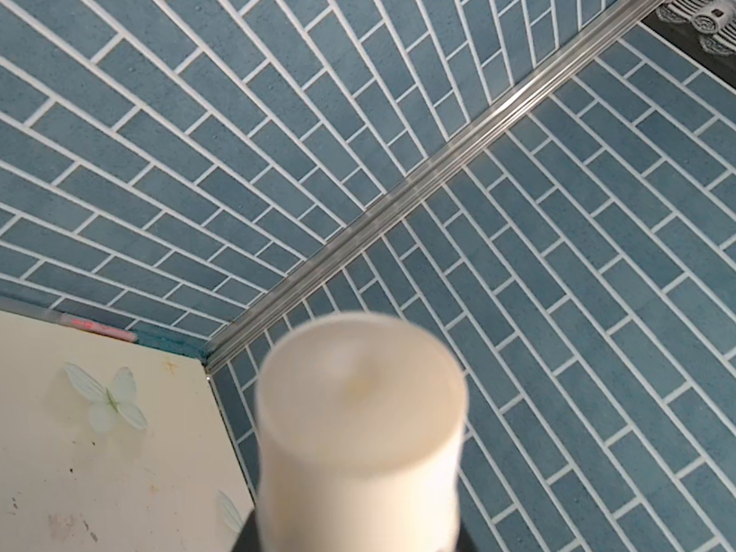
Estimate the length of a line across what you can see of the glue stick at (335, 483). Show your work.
Physical size ≈ 2.2 cm
Endpoints: (258, 483), (457, 483)
Size in pixels = 457 - 258 = 199 px
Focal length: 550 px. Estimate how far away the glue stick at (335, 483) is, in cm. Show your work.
Distance = focal length · physical size / size in pixels = 550 · 2.2 / 199 = 6.1 cm
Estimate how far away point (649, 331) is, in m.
0.676
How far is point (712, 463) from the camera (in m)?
0.607
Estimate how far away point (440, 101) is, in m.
0.771
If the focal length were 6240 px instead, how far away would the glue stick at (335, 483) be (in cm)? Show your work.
Distance = focal length · physical size / size in pixels = 6240 · 2.2 / 199 = 69.0 cm
